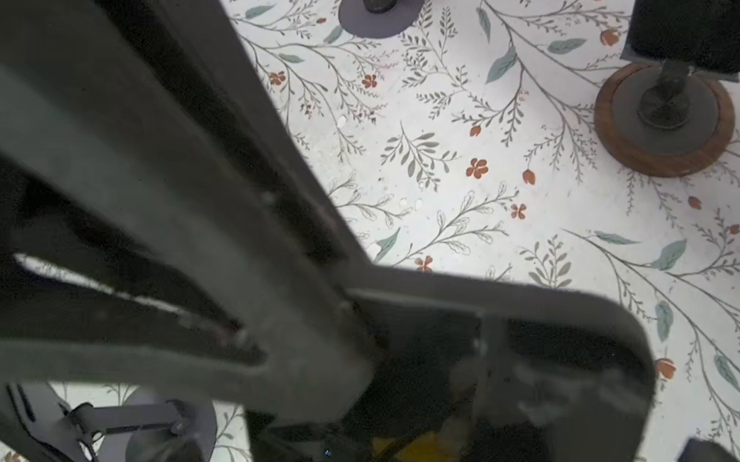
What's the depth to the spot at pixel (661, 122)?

The depth is 31.3 cm.

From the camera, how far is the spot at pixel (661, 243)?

The depth is 30.0 cm.

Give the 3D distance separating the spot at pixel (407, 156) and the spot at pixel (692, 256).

About 21.1 cm, straight-line.

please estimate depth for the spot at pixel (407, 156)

Maybe 38.6 cm.

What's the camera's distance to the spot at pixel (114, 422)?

Roughly 31.9 cm.

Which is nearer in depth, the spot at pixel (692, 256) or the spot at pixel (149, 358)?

The spot at pixel (149, 358) is closest.

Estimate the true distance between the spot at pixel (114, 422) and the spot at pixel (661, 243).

It comes to 34.4 cm.

